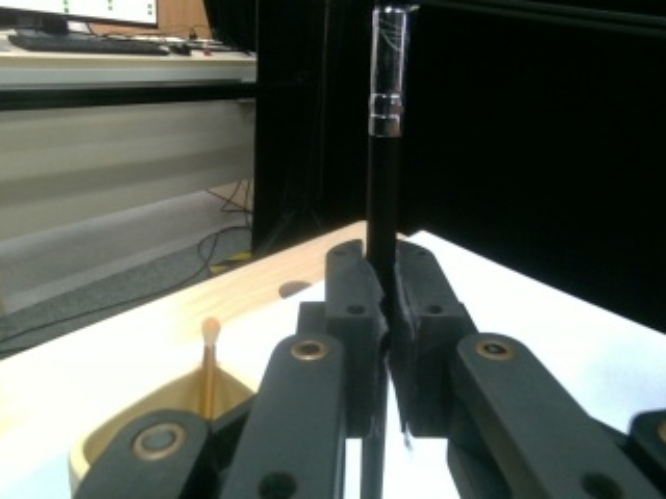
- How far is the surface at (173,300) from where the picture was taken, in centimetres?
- Roughly 48.0 centimetres from the viewpoint.
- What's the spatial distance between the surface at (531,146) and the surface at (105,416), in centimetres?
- 104.0 centimetres
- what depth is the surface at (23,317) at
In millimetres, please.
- Estimated at 1343 millimetres.
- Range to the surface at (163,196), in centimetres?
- Close to 161.7 centimetres.
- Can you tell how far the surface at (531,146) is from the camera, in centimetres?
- About 102.2 centimetres from the camera.
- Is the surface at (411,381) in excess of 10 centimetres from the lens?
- no
